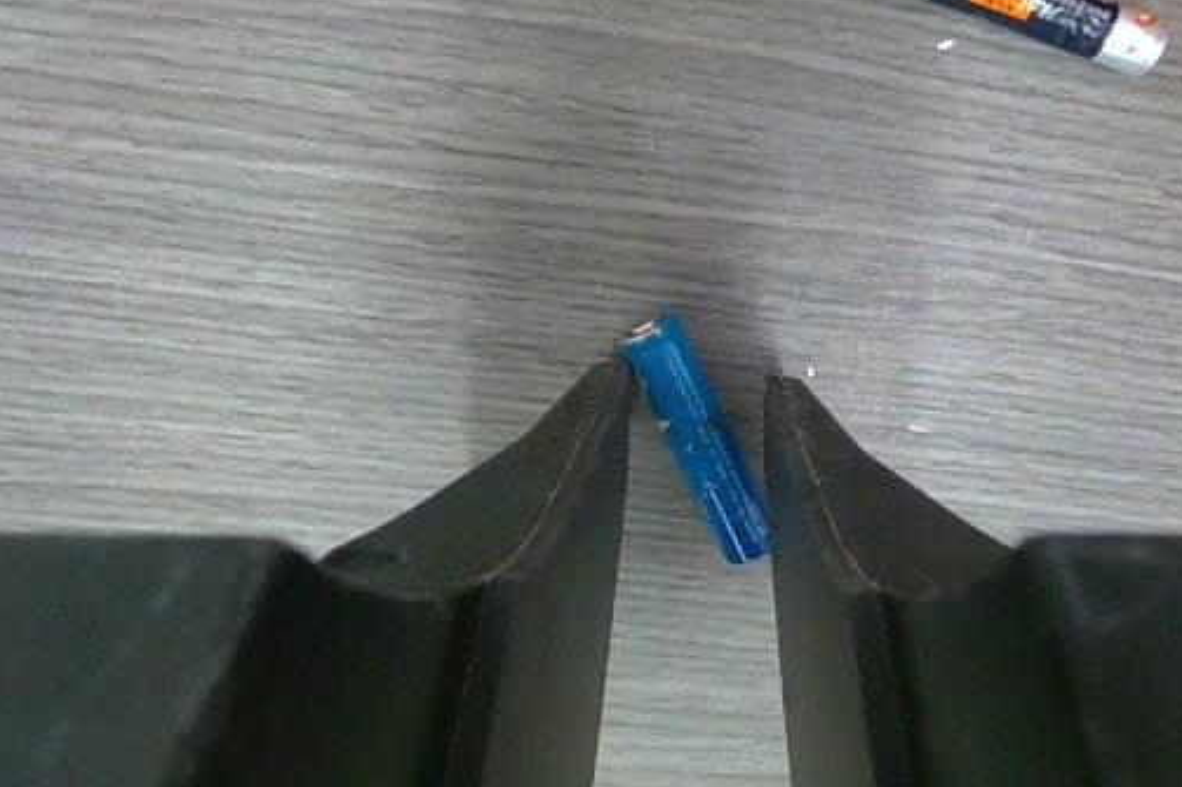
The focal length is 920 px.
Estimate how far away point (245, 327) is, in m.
0.145
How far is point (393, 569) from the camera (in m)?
0.070
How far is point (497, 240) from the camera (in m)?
0.146
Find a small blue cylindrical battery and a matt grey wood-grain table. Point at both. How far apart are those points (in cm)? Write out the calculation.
Small blue cylindrical battery: pixel (708, 475), depth ≈ 14.8 cm
Matt grey wood-grain table: pixel (309, 1), depth ≈ 13.8 cm
Difference across the image ≈ 9.5 cm
Depth difference = 14.8 - 13.8 = 1.0 cm
Distance = √(difference across the image² + depth difference²) = √(9.5² + 1.0²) = 9.6 cm
